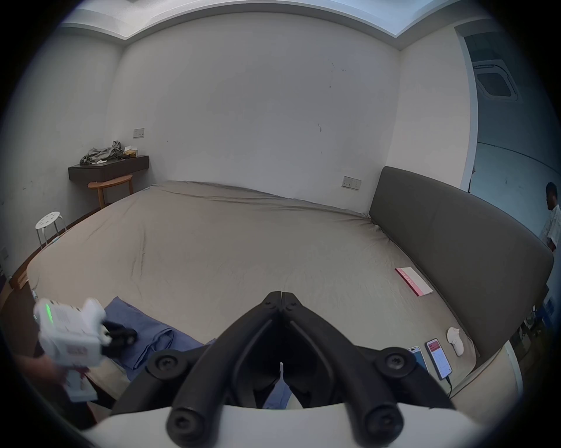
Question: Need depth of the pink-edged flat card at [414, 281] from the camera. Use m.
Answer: 0.616m

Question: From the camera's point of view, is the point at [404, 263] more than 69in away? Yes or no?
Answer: no

